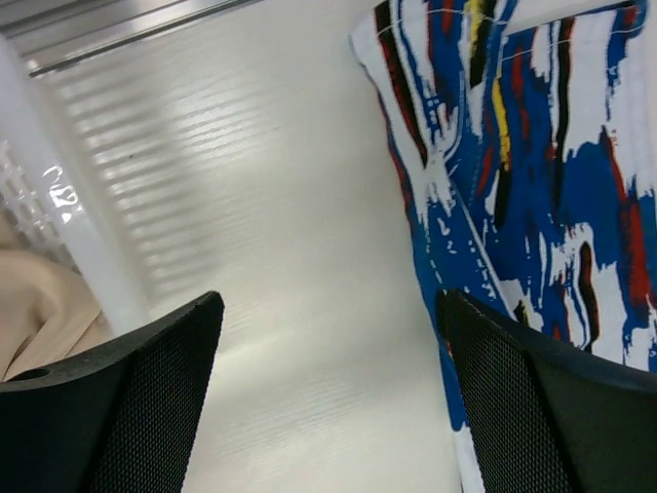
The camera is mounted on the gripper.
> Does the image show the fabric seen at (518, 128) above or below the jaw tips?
above
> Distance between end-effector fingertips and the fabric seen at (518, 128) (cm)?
21.2
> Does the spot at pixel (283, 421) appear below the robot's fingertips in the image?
yes
